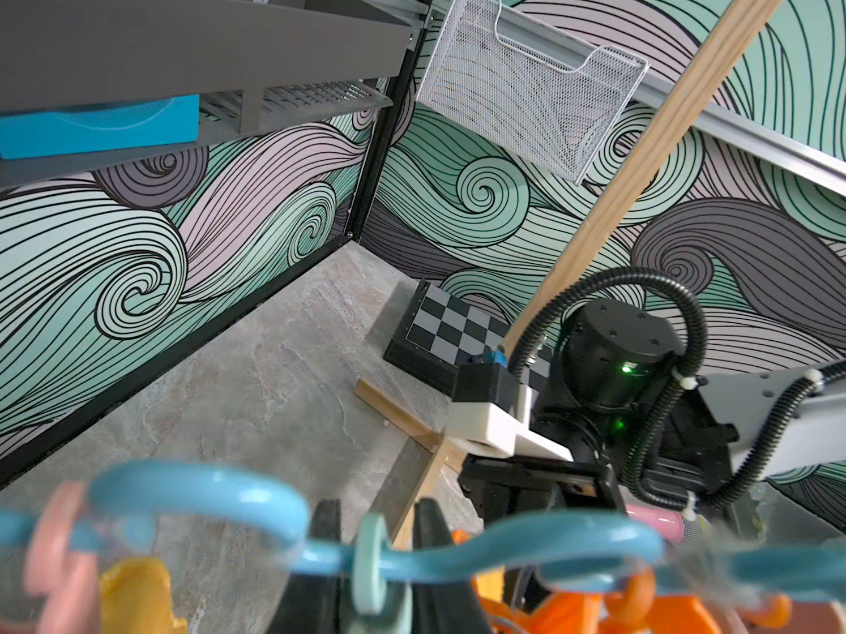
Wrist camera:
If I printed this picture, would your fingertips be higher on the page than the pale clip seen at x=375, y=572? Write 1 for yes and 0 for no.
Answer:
1
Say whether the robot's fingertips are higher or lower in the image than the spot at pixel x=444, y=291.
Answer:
lower
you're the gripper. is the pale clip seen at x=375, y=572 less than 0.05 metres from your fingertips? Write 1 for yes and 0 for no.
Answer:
1
